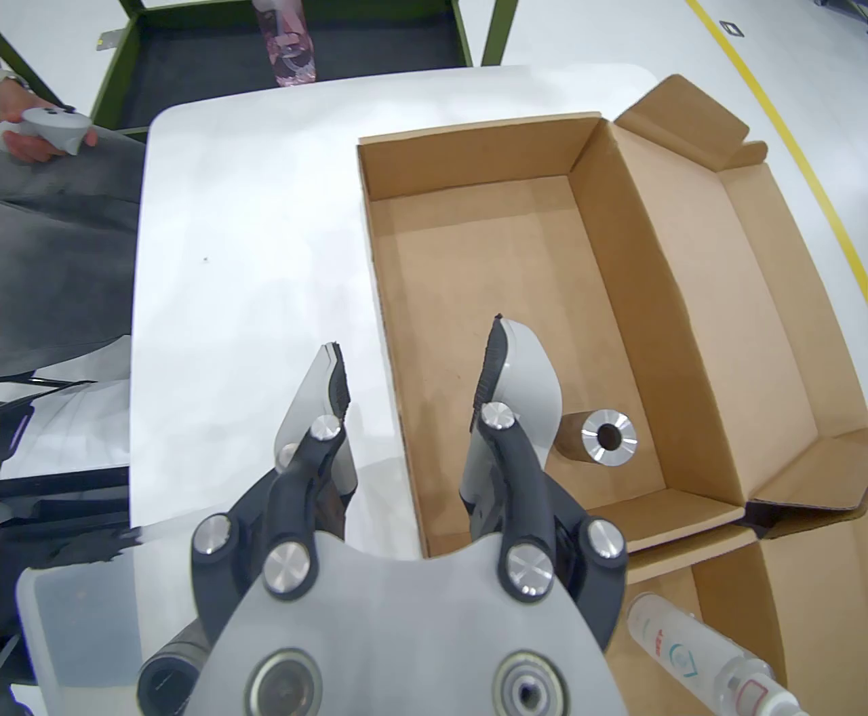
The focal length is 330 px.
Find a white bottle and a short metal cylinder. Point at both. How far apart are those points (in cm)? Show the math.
White bottle: at (706, 670), depth ≈ 15.6 cm
Short metal cylinder: at (595, 436), depth ≈ 21.5 cm
Gap in the image plane ≈ 13.0 cm
Depth gap = 21.5 − 15.6 = 5.9 cm
Total distance = √(gap in the image plane² + depth gap²) = √(13.0² + 5.9²) = 14.3 cm
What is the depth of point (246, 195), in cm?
31.4
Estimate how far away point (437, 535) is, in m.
0.244
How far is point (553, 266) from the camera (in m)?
0.296
